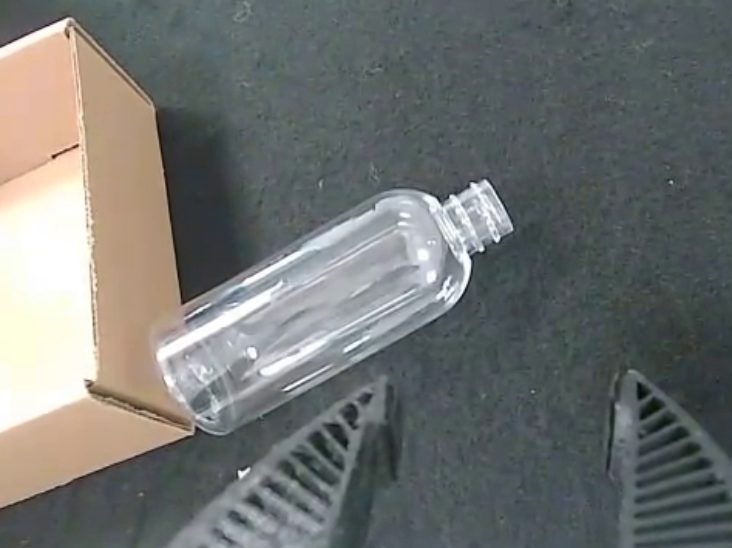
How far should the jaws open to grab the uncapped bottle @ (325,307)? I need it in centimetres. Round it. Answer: Probably around 4 centimetres.
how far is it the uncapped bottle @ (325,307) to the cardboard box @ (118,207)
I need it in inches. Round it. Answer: 3 inches
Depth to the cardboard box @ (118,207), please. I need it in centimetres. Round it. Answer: The camera is 23 centimetres from the cardboard box @ (118,207).
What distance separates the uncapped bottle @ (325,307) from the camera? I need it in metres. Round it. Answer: Roughly 0.20 metres.
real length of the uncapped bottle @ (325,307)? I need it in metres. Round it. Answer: It's 0.11 metres long.
